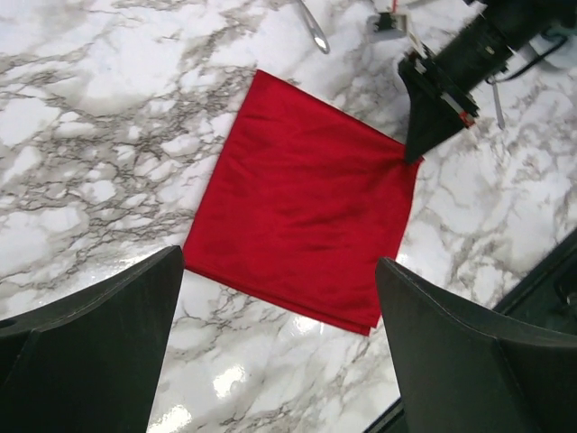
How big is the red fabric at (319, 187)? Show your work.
Actual span: about 23.9 cm
Edges: (273, 302), (348, 116)
Span in pixels = sqrt((348 - 273)^2 + (302 - 116)^2) = 201 px
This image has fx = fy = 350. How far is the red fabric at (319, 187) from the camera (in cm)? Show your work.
Depth = focal length * actual span / span in pixels = 350 * 23.9 / 201 = 41.6 cm
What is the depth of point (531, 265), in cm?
49.3
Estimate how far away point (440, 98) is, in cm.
37.7
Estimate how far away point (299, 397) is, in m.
0.366
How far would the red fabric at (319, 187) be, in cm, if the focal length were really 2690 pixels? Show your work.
Depth = focal length * actual span / span in pixels = 2690 * 23.9 / 201 = 319.9 cm
